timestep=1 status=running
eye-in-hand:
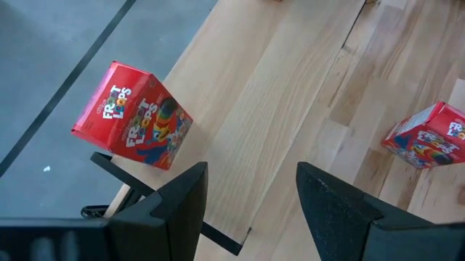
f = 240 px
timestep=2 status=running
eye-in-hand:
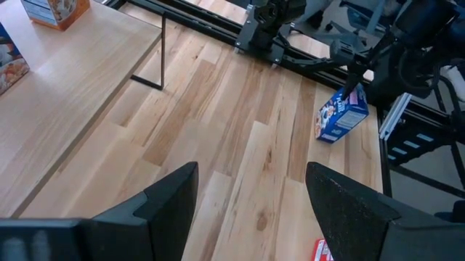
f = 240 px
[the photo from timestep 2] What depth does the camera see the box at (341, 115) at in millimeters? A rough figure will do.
~457 millimeters
